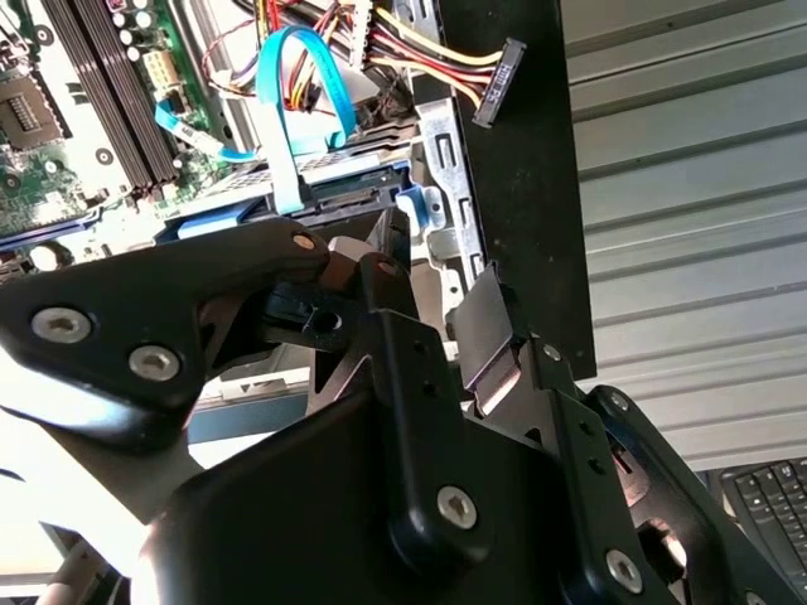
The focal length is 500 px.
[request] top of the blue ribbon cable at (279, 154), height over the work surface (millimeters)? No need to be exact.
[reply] 196
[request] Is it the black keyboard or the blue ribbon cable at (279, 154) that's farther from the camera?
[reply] black keyboard
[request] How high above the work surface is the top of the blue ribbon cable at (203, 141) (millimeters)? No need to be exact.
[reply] 66
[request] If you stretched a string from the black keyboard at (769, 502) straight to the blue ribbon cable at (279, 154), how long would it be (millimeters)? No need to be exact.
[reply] 675
